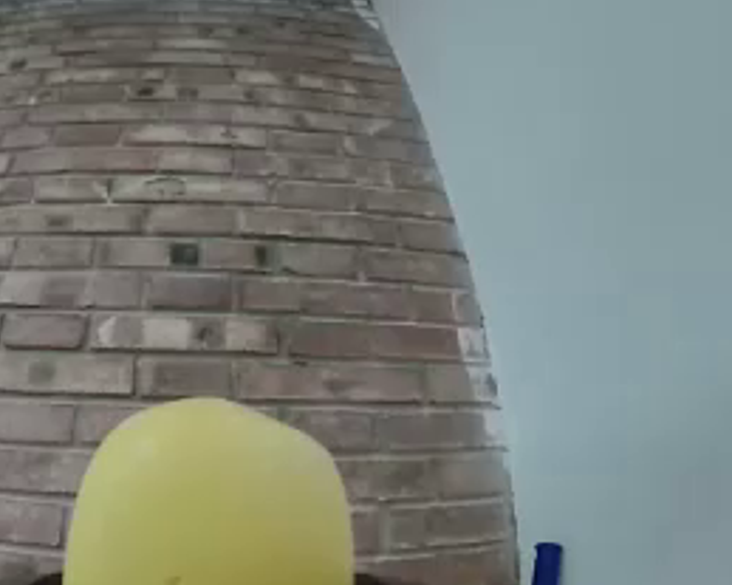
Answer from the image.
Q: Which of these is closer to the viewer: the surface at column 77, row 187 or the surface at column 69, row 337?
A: the surface at column 69, row 337
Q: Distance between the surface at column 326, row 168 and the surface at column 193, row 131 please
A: 8.2 inches
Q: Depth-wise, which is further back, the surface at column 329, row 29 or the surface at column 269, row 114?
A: the surface at column 329, row 29
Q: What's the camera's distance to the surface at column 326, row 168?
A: 25.5 inches
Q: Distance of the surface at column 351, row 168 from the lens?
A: 26.1 inches
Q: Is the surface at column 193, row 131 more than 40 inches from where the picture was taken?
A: no
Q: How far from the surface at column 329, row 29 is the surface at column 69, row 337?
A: 31.7 inches
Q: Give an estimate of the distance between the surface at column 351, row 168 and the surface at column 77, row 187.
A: 15.8 inches
